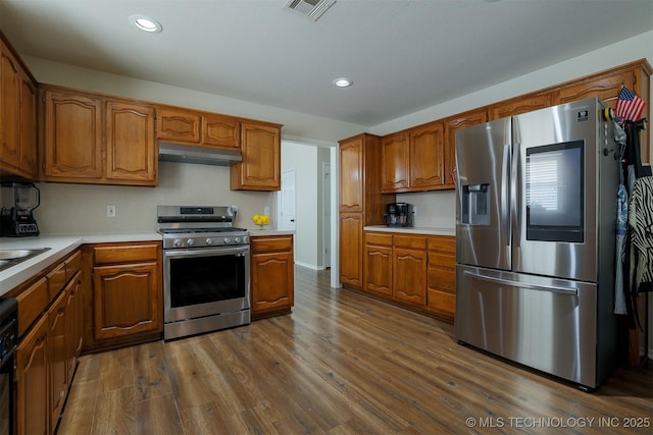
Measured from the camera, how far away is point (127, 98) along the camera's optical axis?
288 cm

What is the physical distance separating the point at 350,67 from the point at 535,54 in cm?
163

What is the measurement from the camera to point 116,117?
285 centimetres

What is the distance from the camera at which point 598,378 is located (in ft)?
6.46

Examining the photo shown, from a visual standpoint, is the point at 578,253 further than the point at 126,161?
No

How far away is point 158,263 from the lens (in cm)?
275

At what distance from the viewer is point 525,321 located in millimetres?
2221

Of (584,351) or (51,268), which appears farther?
(584,351)

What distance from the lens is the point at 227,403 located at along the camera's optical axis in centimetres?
186

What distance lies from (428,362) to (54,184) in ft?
11.7

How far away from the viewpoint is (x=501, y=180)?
7.73 ft

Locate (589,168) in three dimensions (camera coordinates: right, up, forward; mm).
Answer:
(1633, 304, 1949)

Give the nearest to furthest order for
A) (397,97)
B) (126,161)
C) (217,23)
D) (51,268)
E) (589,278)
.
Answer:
(51,268) → (589,278) → (217,23) → (126,161) → (397,97)

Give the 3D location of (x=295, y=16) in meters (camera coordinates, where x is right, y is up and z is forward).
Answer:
(-0.22, 1.44, 2.24)

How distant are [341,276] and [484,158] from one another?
277cm

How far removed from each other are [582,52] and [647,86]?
0.62 meters

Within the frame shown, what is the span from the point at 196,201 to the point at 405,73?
262 cm

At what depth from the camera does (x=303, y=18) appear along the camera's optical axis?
7.44ft

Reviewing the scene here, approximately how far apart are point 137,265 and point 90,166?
38.9 inches

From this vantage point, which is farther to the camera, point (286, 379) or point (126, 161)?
point (126, 161)

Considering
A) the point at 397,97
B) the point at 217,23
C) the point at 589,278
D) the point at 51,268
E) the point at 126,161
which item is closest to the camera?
the point at 51,268

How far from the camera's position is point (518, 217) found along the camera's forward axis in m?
2.26

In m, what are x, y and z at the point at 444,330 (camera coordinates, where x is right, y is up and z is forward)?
(1.14, -1.10, 3.04)
